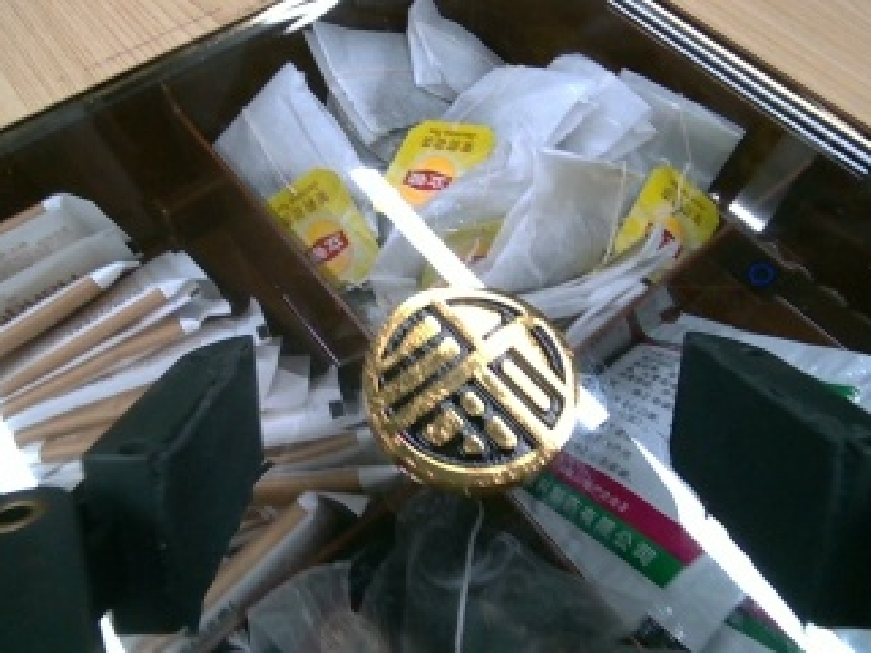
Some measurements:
3.1 inches of clearance, enough for the round gold emblem at [466, 390]? Yes or no?
yes
